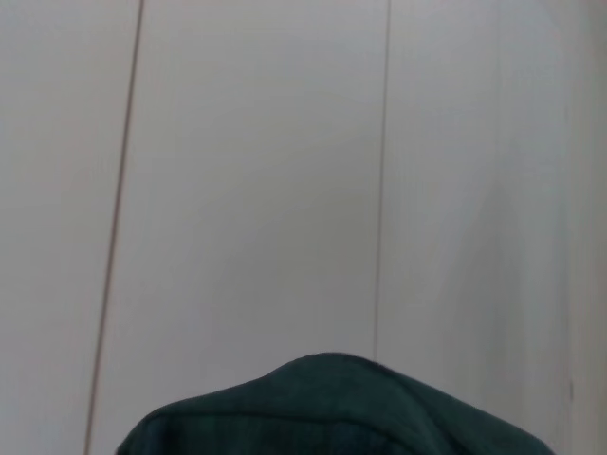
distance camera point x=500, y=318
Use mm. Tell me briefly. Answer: The estimated depth of point x=500, y=318 from the camera is 1031 mm.
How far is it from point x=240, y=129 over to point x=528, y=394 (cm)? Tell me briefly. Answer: Point x=528, y=394 lies at a distance from point x=240, y=129 of about 81.6 cm.
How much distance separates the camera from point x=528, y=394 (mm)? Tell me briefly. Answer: Point x=528, y=394 sits 1097 mm from the camera.
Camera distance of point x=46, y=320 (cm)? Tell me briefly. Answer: Point x=46, y=320 has a depth from the camera of 43.5 cm.
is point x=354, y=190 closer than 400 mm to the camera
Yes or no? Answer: No.
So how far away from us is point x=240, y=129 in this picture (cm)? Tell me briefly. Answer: The estimated depth of point x=240, y=129 from the camera is 59.7 cm.
